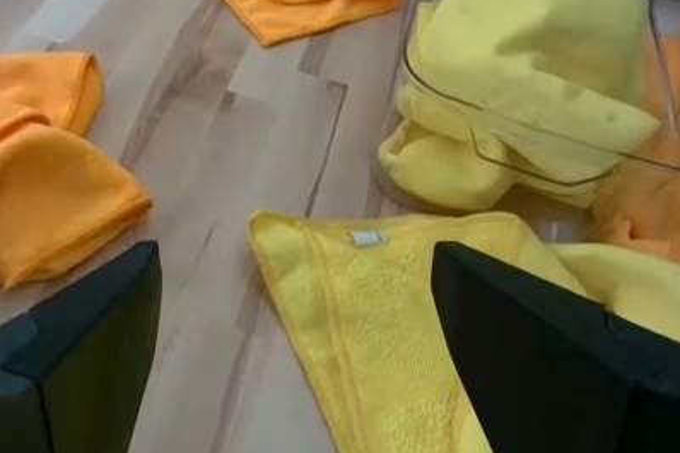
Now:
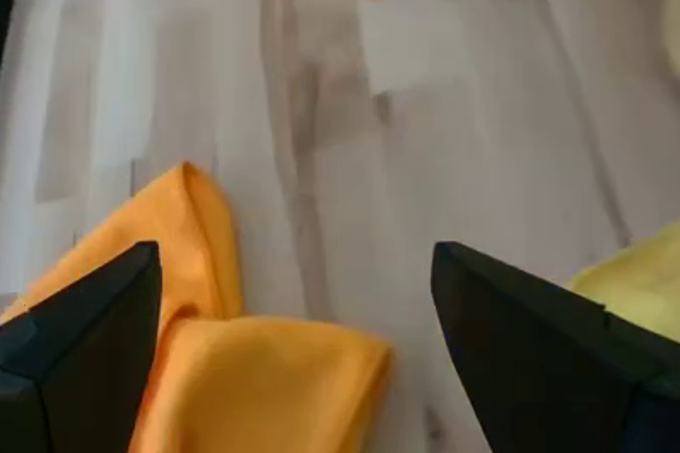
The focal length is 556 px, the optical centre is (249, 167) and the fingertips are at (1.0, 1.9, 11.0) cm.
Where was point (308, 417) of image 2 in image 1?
[79, 209]
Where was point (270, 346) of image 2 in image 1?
[84, 161]
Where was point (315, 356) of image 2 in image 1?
[105, 180]
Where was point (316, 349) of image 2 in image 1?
[109, 177]
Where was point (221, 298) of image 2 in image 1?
[65, 132]
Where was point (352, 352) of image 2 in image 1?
[128, 190]
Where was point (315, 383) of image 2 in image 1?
[95, 194]
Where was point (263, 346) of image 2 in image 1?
[80, 158]
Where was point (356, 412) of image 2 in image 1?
[110, 221]
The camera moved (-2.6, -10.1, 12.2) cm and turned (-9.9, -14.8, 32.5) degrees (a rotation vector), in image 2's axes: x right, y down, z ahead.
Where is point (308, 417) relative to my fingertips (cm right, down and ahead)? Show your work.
In image 1: (79, 209)
Lens distortion: small
With the camera's turn undone = (79, 209) rotated by (9.9, 14.8, -32.5) degrees = (242, 160)
Parallax in y = 160 − 417 = -257 px
Pixels from centre = 160 − 167 = -7 px
Depth = (focal length × move down − pixels from centre × move ahead) ÷ parallax = (556 × (-10.1) − (-7) × 12.2) ÷ (-257) = (-5615.6 − (-85.4)) ÷ (-257) = -5530.2 ÷ (-257) = 21.5 cm
Right of the camera = (x − centre x) × depth ÷ focal length = (308 − 249) × 21.5 ÷ 556 = 2.3 cm
Down from the camera = (y − centre y) × depth ÷ focal length = (417 − 167) × 21.5 ÷ 556 = 9.7 cm
Offset = (right, down, depth) − fingertips = (2.3, 9.7, 21.5) − (1.0, 1.9, 11.0) = (1.3, 7.8, 10.5) cm
Between the fingers? no
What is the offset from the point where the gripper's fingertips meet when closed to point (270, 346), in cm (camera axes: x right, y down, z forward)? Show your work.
In image 1: (84, 161)
Lens distortion: small
With the camera's turn undone = (84, 161) rotated by (9.9, 14.8, -32.5) degrees = (220, 119)
Parallax in y = 119 − 346 = -227 px
Pixels from centre = 119 − 167 = -48 px
Depth = (focal length × move down − pixels from centre × move ahead) ÷ parallax = (556 × (-10.1) − (-48) × 12.2) ÷ (-227) = (-5615.6 − (-585.6)) ÷ (-227) = -5030 ÷ (-227) = 22.2 cm
Right of the camera = (x − centre x) × depth ÷ focal length = (270 − 249) × 22.2 ÷ 556 = 0.8 cm
Down from the camera = (y − centre y) × depth ÷ focal length = (346 − 167) × 22.2 ÷ 556 = 7.1 cm
Offset = (right, down, depth) − fingertips = (0.8, 7.1, 22.2) − (1.0, 1.9, 11.0) = (-0.2, 5.2, 11.2) cm
Between the fingers? no
